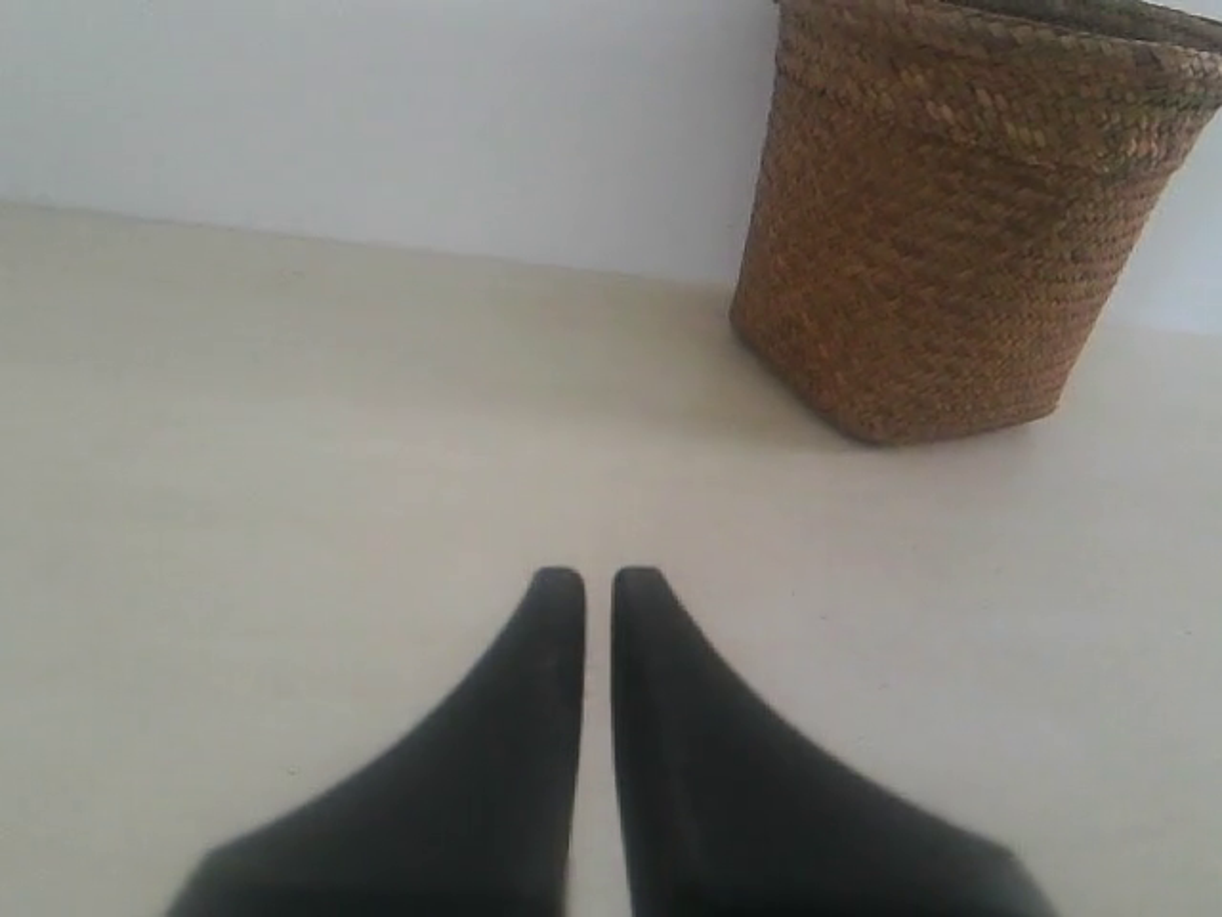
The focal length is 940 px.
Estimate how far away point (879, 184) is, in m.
0.467
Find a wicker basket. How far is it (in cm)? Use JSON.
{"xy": [974, 153], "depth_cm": 43.6}
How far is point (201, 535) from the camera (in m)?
0.389
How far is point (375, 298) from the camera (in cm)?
58.3
